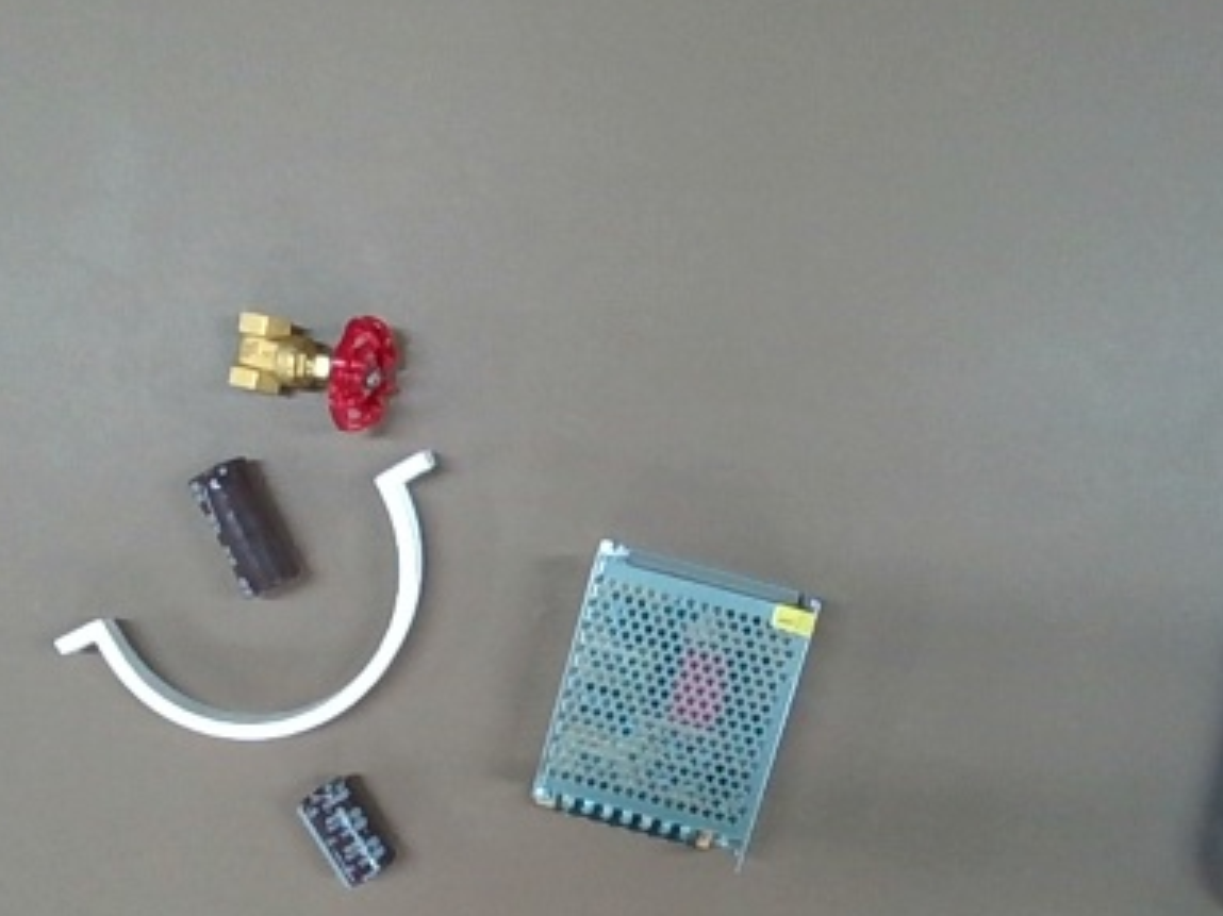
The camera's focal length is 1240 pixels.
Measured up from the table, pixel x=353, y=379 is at 4.2 cm.
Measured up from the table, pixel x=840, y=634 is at 0.0 cm.
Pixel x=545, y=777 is 1.9 cm above the table.
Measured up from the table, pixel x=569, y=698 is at 2.2 cm.
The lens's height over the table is 58.6 cm.
